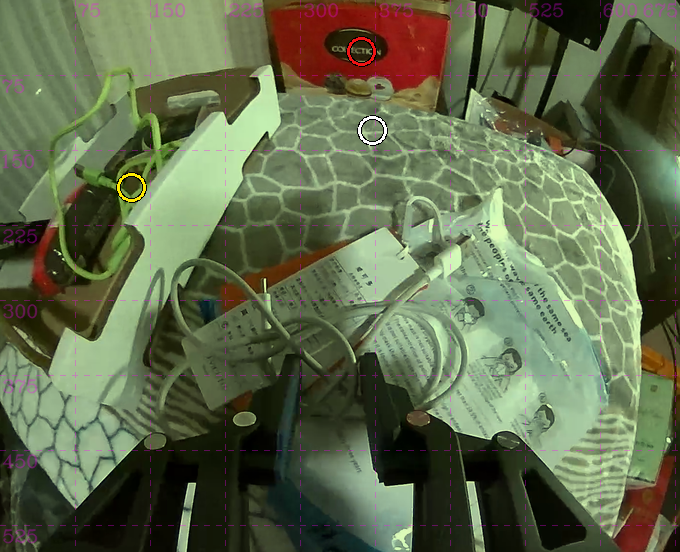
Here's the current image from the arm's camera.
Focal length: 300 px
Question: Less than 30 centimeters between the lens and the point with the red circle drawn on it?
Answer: no

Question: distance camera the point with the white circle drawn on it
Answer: Estimated at 23.6 centimeters.

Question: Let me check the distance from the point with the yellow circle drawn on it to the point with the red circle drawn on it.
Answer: It's about 47.3 centimeters.

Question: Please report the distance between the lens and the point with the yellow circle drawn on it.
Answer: Maybe 20.5 centimeters.

